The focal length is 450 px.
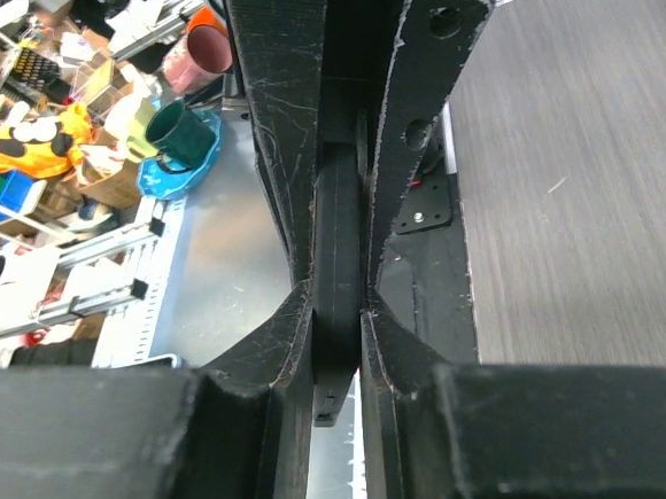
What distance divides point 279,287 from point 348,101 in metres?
0.459

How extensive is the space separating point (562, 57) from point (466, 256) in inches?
10.76

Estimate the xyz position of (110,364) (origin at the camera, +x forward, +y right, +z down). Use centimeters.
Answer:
(68.3, -33.2, 17.2)

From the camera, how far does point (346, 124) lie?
14.2 cm

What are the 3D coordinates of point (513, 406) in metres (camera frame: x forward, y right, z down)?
(0.032, 0.013, 0.011)

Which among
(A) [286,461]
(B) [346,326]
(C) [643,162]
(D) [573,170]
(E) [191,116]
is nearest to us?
(A) [286,461]

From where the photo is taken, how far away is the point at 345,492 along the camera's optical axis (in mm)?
426

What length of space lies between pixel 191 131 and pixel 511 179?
0.508 meters

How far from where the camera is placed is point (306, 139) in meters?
0.125

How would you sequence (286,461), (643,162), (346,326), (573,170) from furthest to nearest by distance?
(573,170)
(643,162)
(346,326)
(286,461)

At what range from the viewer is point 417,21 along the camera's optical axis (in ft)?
0.331

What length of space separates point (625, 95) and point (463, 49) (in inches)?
18.03

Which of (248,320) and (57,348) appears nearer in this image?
(248,320)

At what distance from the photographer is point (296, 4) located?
9.7 cm

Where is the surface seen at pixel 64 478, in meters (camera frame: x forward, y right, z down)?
(0.030, -0.017, 0.015)

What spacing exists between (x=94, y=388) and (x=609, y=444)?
3.6 centimetres

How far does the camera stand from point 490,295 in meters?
0.439

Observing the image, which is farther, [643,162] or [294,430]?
[643,162]

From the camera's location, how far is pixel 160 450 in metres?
0.032

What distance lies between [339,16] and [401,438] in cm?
10.5

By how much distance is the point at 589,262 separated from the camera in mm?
404

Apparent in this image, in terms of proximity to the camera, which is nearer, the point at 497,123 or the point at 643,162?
the point at 643,162

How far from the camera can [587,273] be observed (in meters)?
0.401
